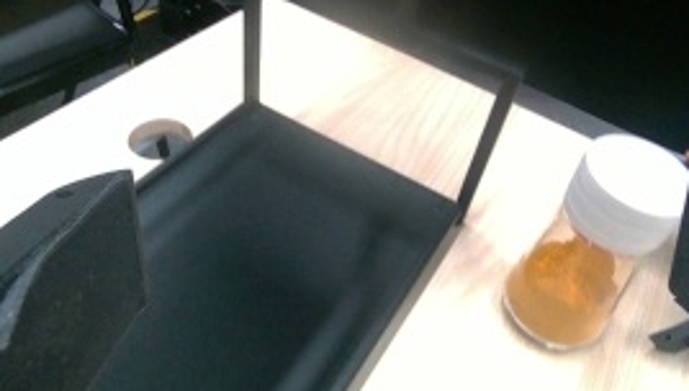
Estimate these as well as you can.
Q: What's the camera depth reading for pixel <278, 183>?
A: That's 38.7 cm.
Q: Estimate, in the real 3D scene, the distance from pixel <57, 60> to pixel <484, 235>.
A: It comes to 79.0 cm.
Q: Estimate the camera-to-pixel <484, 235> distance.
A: Its depth is about 39.7 cm.
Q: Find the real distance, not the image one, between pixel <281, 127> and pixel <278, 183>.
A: Around 5.8 cm.
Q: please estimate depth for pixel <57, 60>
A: I'd estimate 89.0 cm.
